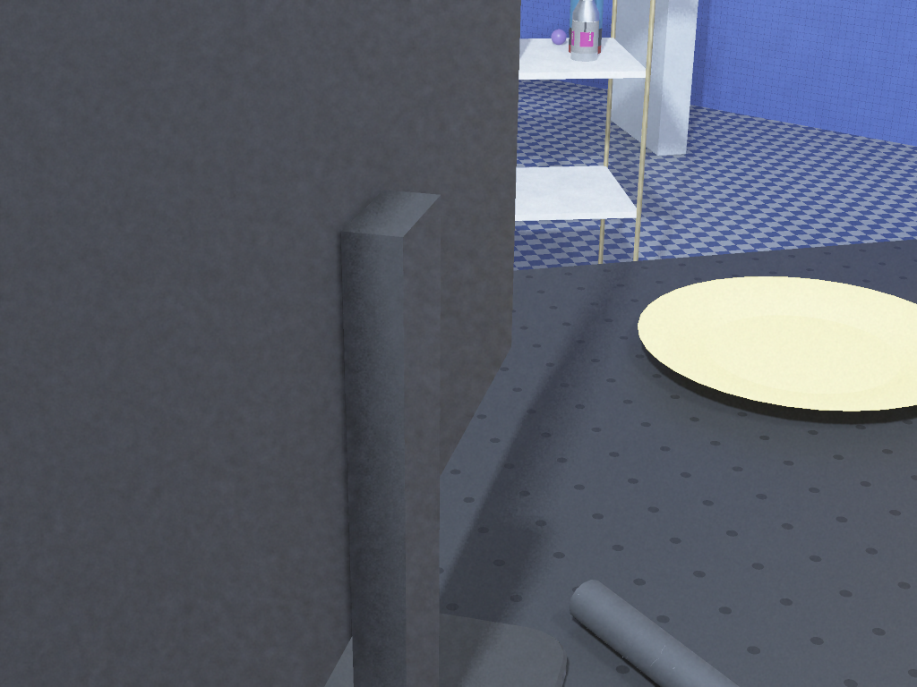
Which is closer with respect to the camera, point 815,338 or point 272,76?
point 272,76

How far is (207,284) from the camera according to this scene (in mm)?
408

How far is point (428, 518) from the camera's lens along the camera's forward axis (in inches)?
23.84

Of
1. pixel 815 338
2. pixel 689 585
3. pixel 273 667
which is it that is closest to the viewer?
pixel 273 667

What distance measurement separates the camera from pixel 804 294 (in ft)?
3.878

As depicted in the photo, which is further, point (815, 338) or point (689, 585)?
point (815, 338)

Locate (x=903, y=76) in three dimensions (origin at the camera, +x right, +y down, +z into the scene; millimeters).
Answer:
(1361, -818, 4118)

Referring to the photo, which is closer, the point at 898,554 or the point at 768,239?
the point at 898,554

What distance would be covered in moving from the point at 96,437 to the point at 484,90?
43.0 cm

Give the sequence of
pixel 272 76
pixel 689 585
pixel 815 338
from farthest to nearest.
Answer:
1. pixel 815 338
2. pixel 689 585
3. pixel 272 76

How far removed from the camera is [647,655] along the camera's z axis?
0.700 m

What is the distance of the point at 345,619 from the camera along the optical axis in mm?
589

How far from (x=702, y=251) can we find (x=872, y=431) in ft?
7.672

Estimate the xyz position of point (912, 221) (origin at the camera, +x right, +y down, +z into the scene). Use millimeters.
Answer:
(1180, -318, 3501)

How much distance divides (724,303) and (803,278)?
8.9cm

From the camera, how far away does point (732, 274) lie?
126.1cm

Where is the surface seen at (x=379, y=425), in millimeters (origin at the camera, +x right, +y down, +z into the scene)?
(-32, 34, 550)

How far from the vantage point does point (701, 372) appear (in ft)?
3.385

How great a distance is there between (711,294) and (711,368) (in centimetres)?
14.4

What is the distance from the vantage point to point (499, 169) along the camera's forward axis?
2.606 ft

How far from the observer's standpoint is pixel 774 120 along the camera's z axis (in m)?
4.434

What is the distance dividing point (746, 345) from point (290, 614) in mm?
665

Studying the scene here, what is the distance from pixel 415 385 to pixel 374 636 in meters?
0.120
